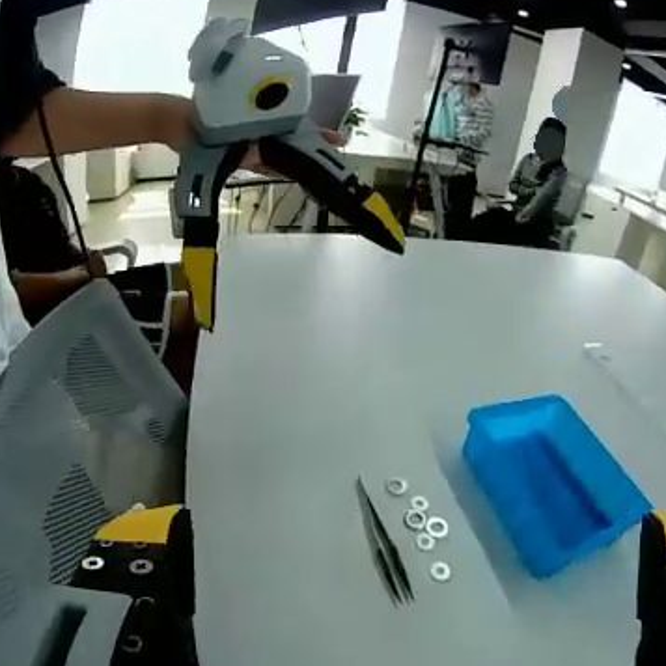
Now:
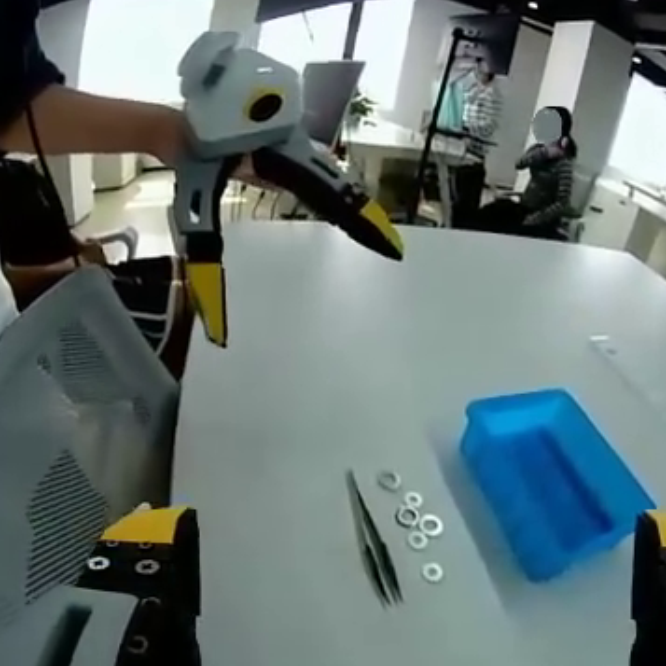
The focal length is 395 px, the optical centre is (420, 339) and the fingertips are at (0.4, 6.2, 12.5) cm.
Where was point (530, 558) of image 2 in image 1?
[533, 557]
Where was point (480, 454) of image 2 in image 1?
[482, 459]
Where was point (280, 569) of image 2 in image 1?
[293, 573]
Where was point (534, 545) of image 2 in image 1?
[537, 545]
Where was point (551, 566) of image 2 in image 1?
[553, 563]
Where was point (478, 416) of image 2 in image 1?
[479, 423]
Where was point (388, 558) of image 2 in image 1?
[399, 560]
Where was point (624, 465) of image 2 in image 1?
[620, 468]
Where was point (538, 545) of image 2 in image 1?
[540, 544]
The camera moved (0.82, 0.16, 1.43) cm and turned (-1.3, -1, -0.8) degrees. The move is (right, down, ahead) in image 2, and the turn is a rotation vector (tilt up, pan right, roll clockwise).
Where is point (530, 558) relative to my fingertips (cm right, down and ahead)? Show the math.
Same point in image 1: (533, 557)
Lens distortion: too large to triangulate
Estimated depth ≈ 26.0 cm
Right of the camera ≈ 8.5 cm
Down from the camera ≈ 16.8 cm
Offset = (right, down, depth) - fingertips = (8.5, 16.8, 26.0) - (0.4, 6.2, 12.5) = (8.1, 10.6, 13.5) cm
Would the fingertips close on that exact spot? no
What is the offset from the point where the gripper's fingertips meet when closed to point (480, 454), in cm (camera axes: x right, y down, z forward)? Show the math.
Same point in image 1: (482, 459)
Lens distortion: small
With the camera's turn undone = (482, 459) rotated by (1.3, 1, 0.8) degrees = (487, 450)
Parallax in x = 487 - 480 = 7 px, too small to triangulate
Estimated depth ≈ 32.9 cm
Right of the camera ≈ 5.2 cm
Down from the camera ≈ 9.9 cm
Offset = (right, down, depth) - fingertips = (5.2, 9.9, 32.9) - (0.4, 6.2, 12.5) = (4.8, 3.7, 20.4) cm
Would the fingertips close on that exact spot? no
